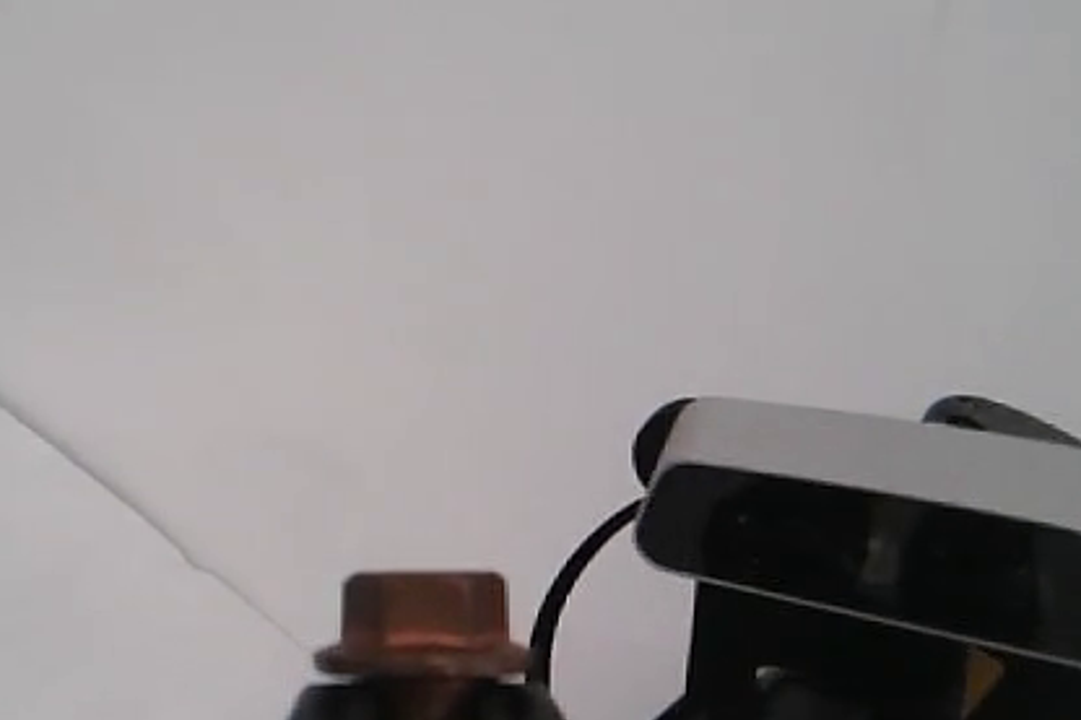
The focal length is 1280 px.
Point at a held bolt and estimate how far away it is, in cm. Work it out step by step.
Location: (414, 619)
Edges: (341, 625), (508, 625)
Apparent size = 508 - 341 = 167 px
Actual size: about 1.5 cm
Distance = focal length * actual size / apparent size = 1280 * 1.5 / 167 = 11.5 cm
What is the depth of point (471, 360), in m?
0.65
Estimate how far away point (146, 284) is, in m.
0.68
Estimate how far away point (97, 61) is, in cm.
64.4
